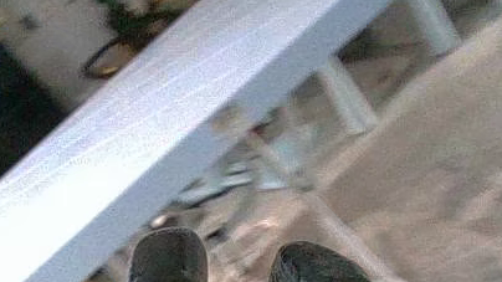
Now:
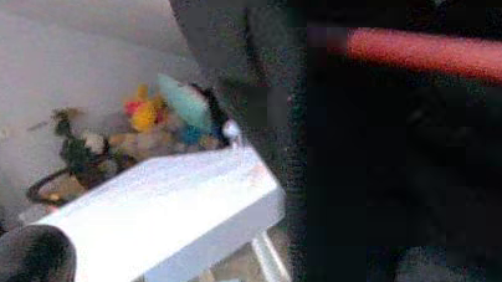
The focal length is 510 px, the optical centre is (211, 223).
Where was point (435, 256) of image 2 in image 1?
on the gripper
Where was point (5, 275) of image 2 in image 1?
on the gripper
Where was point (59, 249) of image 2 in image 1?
on the gripper
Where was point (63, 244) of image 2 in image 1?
on the gripper
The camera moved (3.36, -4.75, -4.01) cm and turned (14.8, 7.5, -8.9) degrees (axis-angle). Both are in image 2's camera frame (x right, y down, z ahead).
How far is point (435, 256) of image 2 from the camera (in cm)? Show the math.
Match in image 1: it moves with the camera, so can't triangulate
Depth ~ 9.2 cm
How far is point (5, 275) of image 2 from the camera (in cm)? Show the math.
Match in image 1: it moves with the camera, so can't triangulate
Depth ~ 7.5 cm
